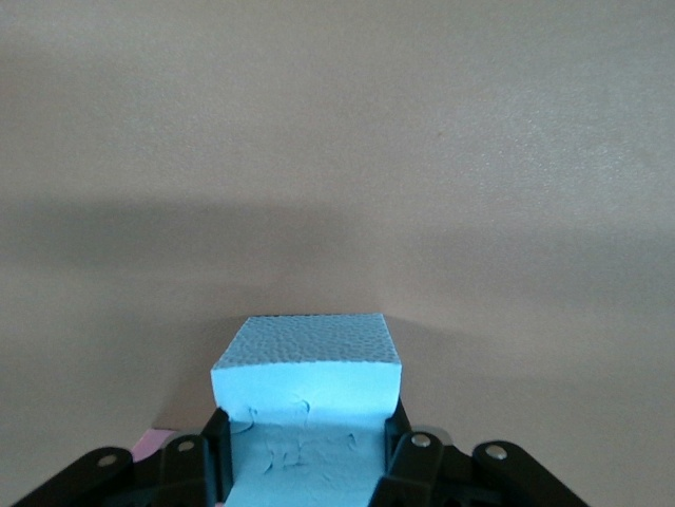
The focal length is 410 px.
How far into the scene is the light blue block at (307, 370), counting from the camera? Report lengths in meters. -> 0.121 meters.
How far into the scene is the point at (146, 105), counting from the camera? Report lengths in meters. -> 0.174 meters.
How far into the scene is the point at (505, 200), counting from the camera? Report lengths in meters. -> 0.173 meters.
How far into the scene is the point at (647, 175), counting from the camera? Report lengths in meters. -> 0.168 meters.
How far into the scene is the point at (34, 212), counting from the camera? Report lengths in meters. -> 0.184 meters.
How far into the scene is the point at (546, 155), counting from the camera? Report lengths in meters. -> 0.169 meters.
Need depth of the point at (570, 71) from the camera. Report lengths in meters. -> 0.163 meters.
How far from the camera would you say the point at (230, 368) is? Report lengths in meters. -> 0.121 meters.
